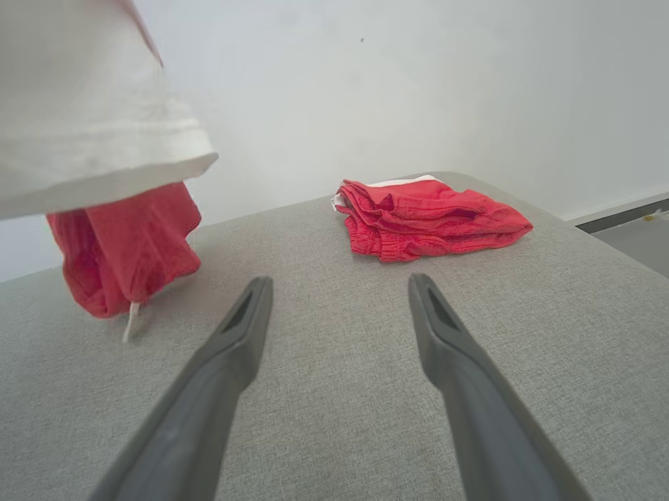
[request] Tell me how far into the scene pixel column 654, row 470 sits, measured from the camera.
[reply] 14.7 cm.
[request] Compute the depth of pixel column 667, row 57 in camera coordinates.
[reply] 71.6 cm.
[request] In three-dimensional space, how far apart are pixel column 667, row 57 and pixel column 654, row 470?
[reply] 99.1 cm.
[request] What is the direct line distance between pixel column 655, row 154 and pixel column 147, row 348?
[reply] 117.1 cm.
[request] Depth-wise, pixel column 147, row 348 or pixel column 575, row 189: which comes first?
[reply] Pixel column 147, row 348.
